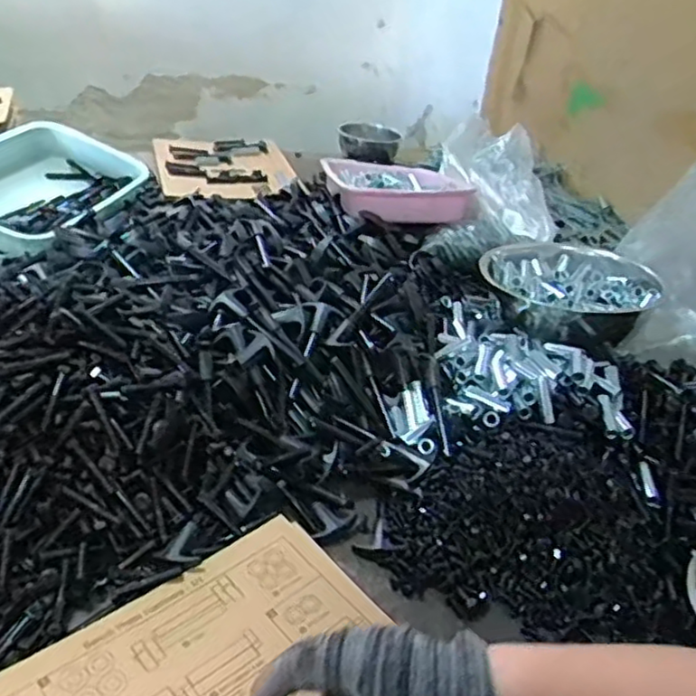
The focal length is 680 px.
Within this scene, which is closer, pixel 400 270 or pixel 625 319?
pixel 625 319

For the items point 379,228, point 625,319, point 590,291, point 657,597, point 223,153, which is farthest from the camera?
point 223,153

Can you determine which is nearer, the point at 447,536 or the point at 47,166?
the point at 447,536

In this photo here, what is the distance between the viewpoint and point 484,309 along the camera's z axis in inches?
39.81

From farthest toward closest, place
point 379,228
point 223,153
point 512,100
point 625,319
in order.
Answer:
point 512,100, point 223,153, point 379,228, point 625,319

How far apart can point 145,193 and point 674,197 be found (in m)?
1.006

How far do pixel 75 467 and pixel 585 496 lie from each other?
48.2 centimetres

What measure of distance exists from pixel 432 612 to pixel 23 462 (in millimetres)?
382

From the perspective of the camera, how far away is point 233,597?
58.2 centimetres

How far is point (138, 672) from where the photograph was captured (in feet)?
1.696

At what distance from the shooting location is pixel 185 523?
62.2 cm

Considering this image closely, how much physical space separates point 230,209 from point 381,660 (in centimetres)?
95.5

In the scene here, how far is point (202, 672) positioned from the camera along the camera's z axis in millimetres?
522

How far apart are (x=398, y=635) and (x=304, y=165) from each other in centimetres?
155.2

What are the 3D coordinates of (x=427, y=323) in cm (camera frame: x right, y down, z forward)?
(10.0, -3.1, 85.8)

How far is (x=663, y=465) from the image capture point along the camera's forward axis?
0.748 meters

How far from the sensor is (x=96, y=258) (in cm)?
92.6

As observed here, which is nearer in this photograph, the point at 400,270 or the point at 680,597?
the point at 680,597

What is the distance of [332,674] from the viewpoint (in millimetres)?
389

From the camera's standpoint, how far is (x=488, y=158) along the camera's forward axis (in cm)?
145.7

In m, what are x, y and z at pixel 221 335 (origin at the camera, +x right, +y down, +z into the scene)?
(-0.150, -0.014, 0.810)

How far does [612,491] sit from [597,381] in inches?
5.76

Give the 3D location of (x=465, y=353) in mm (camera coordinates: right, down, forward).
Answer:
(139, 7, 808)
